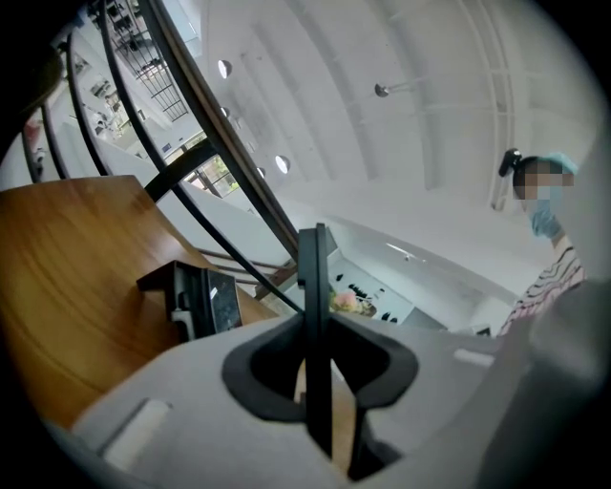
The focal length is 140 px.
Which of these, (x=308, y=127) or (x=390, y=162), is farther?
(x=308, y=127)

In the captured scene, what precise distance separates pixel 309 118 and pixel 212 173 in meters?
4.45

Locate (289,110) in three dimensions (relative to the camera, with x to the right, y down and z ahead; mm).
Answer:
(-689, -4372, 3702)

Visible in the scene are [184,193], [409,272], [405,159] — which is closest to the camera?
[184,193]

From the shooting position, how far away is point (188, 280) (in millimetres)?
172

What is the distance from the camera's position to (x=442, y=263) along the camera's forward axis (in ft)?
4.83

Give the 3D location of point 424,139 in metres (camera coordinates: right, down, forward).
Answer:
(2.139, -1.963, 1.945)

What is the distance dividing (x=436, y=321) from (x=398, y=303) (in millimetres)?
1155

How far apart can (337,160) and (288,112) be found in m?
2.41

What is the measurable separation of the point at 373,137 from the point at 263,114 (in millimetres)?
4504

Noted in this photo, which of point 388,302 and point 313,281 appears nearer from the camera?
point 313,281

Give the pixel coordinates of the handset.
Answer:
(210, 300)

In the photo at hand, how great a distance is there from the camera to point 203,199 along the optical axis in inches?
54.87

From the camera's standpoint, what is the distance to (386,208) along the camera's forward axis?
2625mm

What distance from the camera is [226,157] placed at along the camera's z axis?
0.39 meters

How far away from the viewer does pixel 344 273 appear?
15.471 ft

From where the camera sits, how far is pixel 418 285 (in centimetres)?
331.0

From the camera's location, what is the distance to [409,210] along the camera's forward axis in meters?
2.30
